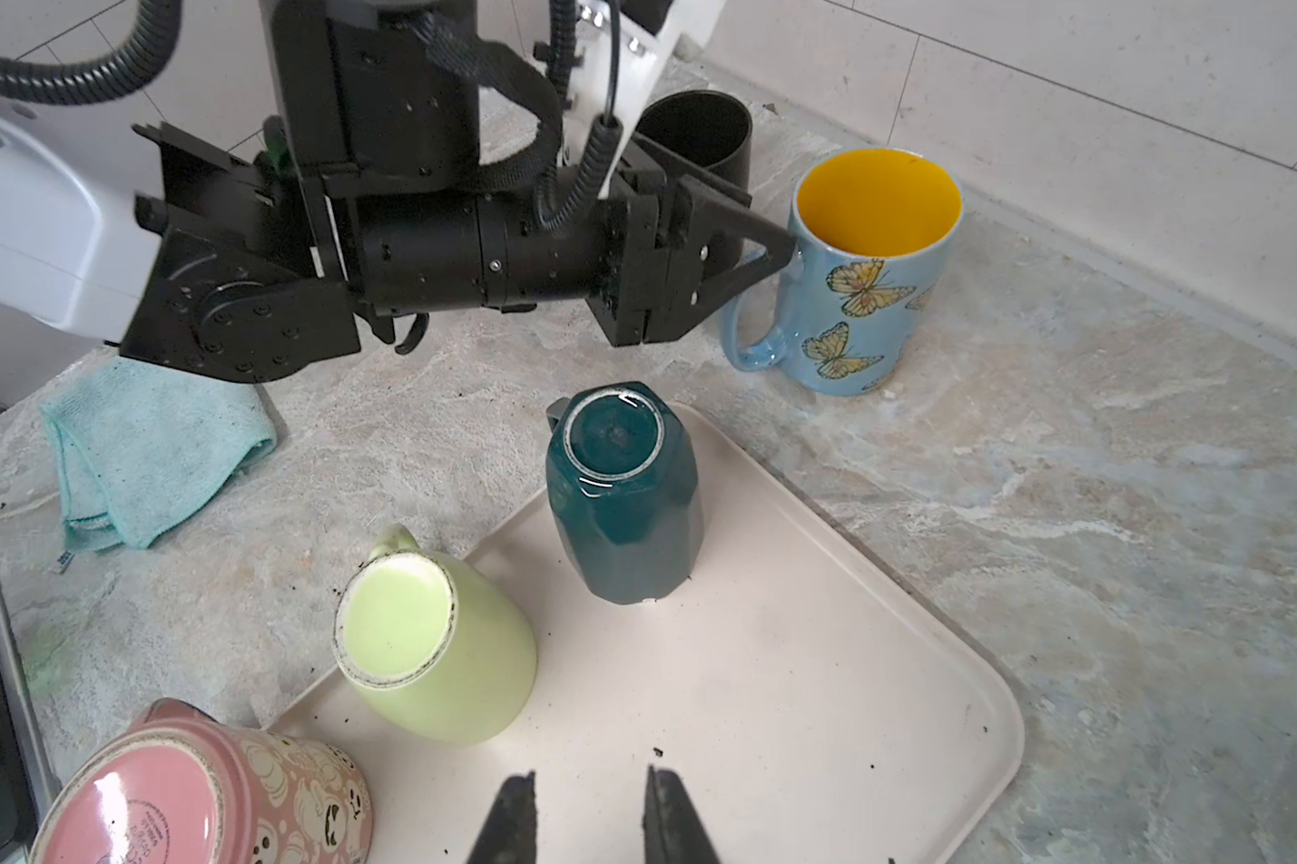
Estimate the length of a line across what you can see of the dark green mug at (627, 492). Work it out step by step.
True span ≈ 7.2 cm
Edge pixels: (550, 506), (697, 481)
Span in pixels = √((697 - 550)² + (506 - 481)²) = 149 px
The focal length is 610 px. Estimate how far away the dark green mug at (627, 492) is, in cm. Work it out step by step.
Distance = focal length × true span / span in pixels = 610 × 7.2 / 149 = 29.5 cm
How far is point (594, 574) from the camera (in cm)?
33.2
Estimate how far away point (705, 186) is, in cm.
27.1
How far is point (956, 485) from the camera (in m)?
0.365
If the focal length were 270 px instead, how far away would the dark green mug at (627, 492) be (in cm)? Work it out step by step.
Distance = focal length × true span / span in pixels = 270 × 7.2 / 149 = 13.0 cm
